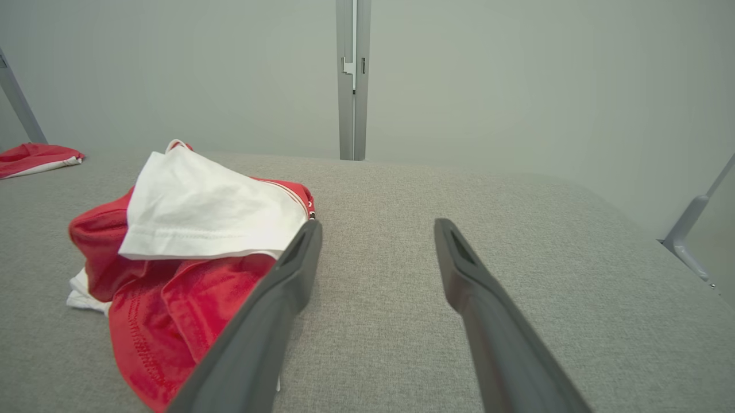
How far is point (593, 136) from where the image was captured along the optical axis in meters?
0.687

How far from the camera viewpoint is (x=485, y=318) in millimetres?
73

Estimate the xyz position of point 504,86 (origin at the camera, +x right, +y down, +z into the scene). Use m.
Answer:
(0.316, -0.271, 0.640)

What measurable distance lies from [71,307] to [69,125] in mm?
878

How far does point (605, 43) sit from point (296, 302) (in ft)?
2.672

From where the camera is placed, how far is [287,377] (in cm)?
18.2

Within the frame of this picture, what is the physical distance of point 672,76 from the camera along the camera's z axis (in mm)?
601

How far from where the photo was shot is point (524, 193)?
1.339 feet

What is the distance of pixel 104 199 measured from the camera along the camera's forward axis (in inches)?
13.35

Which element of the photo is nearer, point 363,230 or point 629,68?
point 363,230

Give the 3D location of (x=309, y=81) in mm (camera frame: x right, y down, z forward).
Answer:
(-134, -289, 658)

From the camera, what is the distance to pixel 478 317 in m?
0.075

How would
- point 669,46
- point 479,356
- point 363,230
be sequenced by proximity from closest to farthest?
point 479,356
point 363,230
point 669,46

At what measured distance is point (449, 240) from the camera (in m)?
0.099

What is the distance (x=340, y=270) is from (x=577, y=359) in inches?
7.66

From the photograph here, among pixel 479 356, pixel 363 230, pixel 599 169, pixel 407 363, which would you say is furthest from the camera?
pixel 599 169

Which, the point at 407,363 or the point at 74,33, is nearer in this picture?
the point at 407,363

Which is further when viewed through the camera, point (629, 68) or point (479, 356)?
point (629, 68)

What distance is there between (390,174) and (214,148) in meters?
0.563

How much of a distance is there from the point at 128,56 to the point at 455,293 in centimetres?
91.0

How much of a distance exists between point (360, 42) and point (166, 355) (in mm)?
644

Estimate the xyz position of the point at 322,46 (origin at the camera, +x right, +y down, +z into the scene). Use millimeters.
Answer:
(-97, -349, 616)

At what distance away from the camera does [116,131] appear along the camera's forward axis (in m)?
0.761
